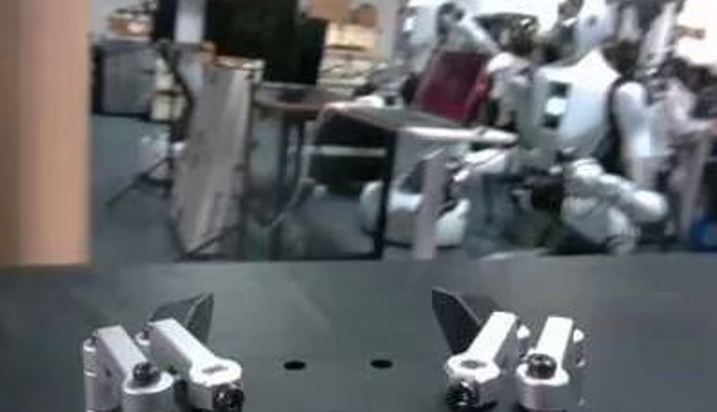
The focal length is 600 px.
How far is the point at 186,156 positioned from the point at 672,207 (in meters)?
2.997

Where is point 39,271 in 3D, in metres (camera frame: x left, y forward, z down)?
(0.309, 0.553, 0.063)

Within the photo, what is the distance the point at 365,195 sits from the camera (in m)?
3.377

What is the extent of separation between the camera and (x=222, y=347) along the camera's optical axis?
478mm

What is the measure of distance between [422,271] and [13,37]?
151.4cm

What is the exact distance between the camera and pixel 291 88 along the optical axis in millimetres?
2764

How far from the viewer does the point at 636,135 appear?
6.305 feet

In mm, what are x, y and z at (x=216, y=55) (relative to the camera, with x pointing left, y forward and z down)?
(547, 2223, -580)

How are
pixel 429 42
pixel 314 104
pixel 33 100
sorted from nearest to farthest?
pixel 33 100 < pixel 314 104 < pixel 429 42

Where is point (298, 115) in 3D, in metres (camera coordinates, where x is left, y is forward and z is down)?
(0.232, 2.252, -0.348)

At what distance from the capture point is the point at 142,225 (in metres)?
3.029

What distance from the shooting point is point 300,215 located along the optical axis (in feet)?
11.591

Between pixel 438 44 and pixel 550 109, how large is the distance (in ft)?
3.541

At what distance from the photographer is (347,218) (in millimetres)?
3579

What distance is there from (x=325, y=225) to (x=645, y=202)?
6.131ft

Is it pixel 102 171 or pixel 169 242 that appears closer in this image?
pixel 169 242

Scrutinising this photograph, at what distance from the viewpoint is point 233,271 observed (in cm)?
61.5

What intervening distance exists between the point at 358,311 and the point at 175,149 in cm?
312.5

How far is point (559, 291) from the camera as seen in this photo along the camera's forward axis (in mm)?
686

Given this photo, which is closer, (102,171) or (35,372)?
(35,372)

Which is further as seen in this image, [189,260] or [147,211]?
[147,211]

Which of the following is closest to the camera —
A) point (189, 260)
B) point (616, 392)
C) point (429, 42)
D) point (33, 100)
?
point (616, 392)

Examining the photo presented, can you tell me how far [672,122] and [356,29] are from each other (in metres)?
3.768
